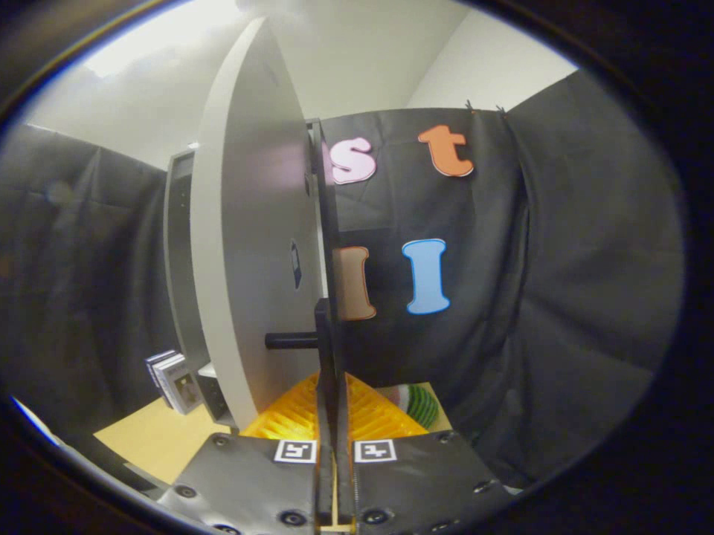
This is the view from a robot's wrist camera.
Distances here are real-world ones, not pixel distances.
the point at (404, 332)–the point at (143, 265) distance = 118.4 centimeters
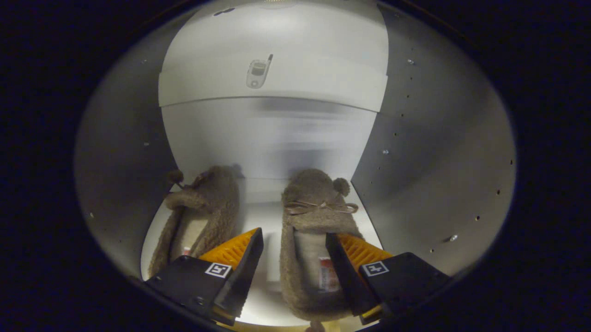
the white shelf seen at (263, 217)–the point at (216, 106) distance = 19.0 centimeters
